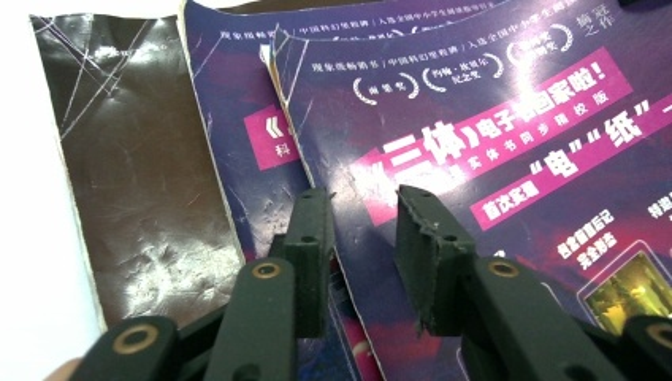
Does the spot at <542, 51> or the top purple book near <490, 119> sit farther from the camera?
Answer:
spot at <542, 51>
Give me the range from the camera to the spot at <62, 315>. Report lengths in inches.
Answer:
4.1
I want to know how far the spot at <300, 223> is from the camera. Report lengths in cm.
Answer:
8.0
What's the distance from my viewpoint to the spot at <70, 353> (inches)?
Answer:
3.9
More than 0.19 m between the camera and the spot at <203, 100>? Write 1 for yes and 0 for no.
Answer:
0
